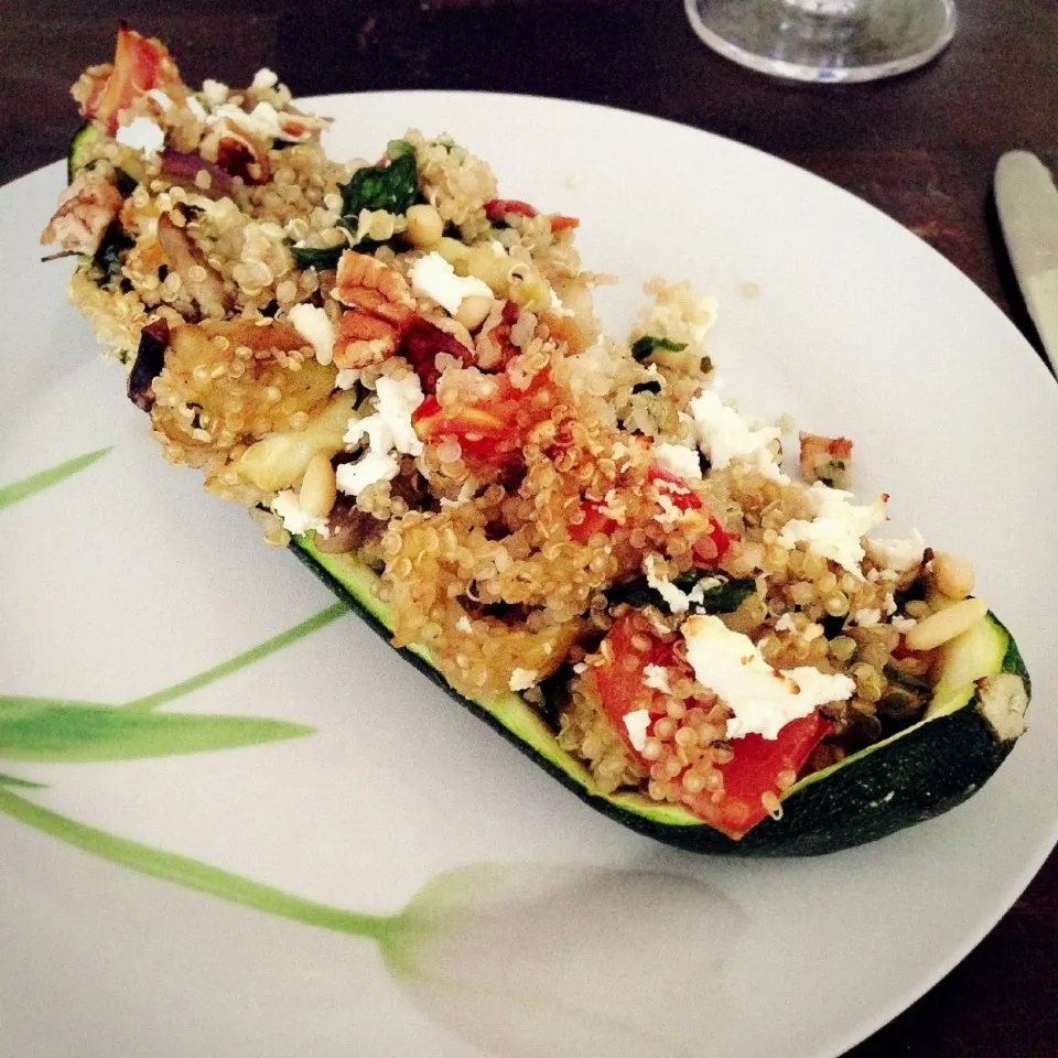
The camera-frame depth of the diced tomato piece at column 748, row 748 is 245 mm.
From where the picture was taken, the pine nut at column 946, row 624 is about 253 mm away.
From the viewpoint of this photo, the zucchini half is 241 mm away.
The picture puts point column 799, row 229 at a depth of 352 mm.
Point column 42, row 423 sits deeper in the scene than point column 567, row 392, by 65 mm.
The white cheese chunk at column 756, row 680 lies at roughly 243 mm from the camera.
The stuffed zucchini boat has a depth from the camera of 262 mm.
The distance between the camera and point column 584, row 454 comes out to 257 mm.
